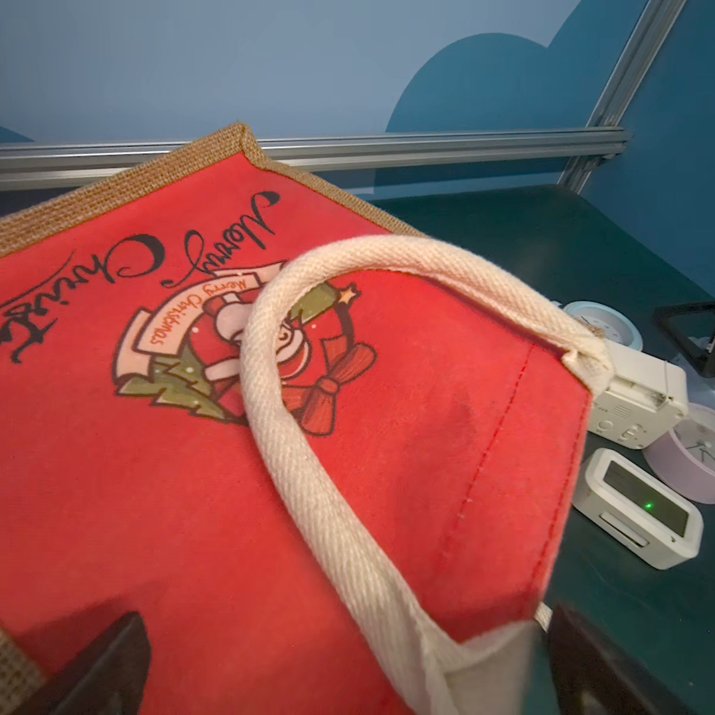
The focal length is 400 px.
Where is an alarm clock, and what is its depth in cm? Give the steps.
Position in the image: (624, 500)
Opposite edges: (618, 540), (659, 481)
Span in pixels = √((659 - 618)² + (540 - 481)²) = 72 px
Real span ≈ 5.6 cm
Depth = focal length · real span / span in pixels = 400 · 5.6 / 72 = 31.1 cm
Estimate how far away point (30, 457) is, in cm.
11.9
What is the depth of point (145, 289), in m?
0.168
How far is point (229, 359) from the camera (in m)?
0.151
